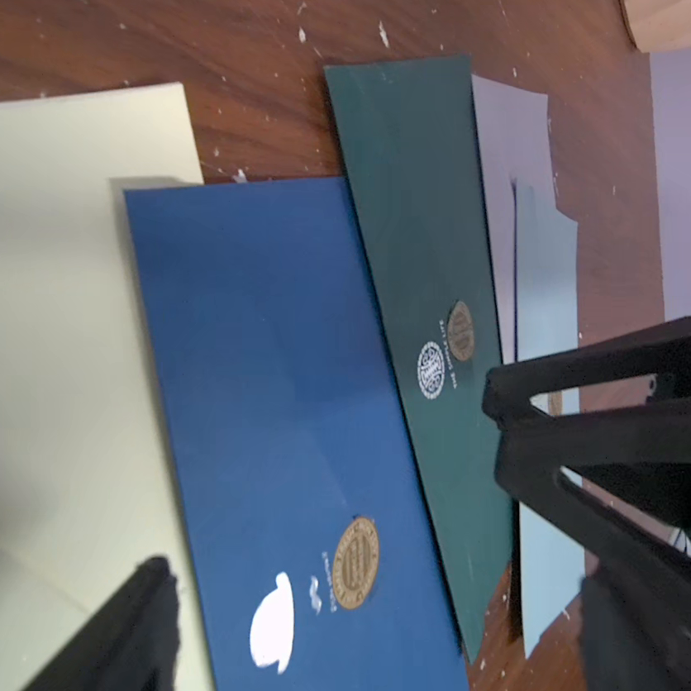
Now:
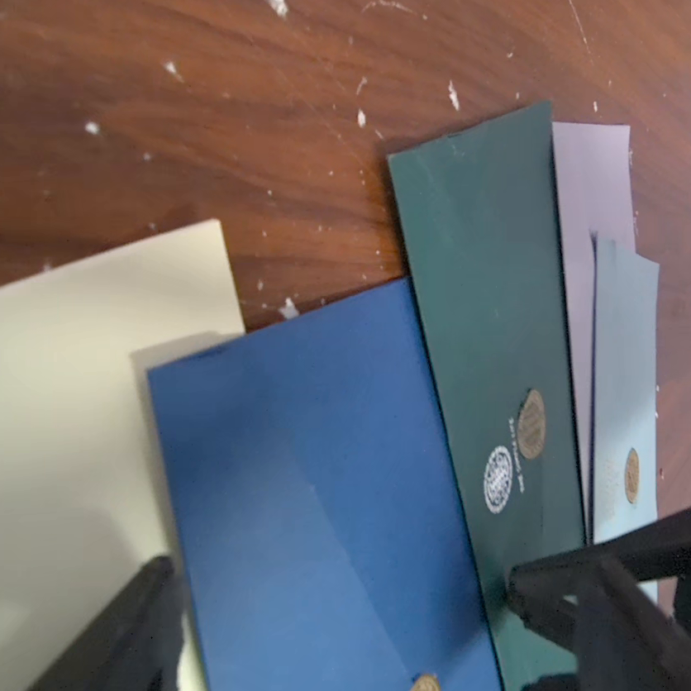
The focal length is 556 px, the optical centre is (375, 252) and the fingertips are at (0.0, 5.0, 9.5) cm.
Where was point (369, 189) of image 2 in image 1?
[309, 96]
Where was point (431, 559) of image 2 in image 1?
[369, 418]
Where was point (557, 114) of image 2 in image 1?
[476, 69]
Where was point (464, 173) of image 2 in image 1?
[392, 97]
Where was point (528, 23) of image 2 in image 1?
out of view
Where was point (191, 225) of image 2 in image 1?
[158, 85]
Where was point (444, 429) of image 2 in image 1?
[379, 312]
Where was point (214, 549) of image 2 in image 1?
[181, 351]
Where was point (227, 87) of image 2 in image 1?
out of view
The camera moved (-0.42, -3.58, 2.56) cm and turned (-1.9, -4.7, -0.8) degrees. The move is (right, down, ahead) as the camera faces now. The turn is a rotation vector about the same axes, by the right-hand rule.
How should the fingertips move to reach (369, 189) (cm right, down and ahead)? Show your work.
In image 1: (309, 96)
Lens distortion: small
Without the rotation = (309, 96) rotated by (1.9, 4.7, 0.8) degrees = (357, 76)
Disparity in y = 76 - 189 = -113 px
Pixels from centre = 76 - 252 = -176 px
Depth = (focal length * move down - pixels from centre * move ahead) / disparity = (556 * (-3.58) - (-176) * 2.56) / (-113) = (-1990.48 - (-450.56)) / (-113) = -1539.92 / (-113) = 13.6 cm
Right of the camera ≈ -0.2 cm
Down from the camera ≈ -1.4 cm
Offset = (right, down, depth) - fingertips = (-0.2, -1.4, 13.6) - (0.0, 5.0, 9.5) = (-0.2, -6.4, 4.1) cm
Would closing now pinch that exact spot? no
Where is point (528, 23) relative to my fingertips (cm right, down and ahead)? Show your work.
In image 1: out of view, so can't triangulate
Depth ≈ 21.9 cm
Right of the camera ≈ 6.0 cm
Down from the camera ≈ -8.4 cm
Offset = (right, down, depth) - fingertips = (6.0, -8.4, 21.9) - (0.0, 5.0, 9.5) = (6.0, -13.4, 12.4) cm
Would closing now pinch that exact spot? no
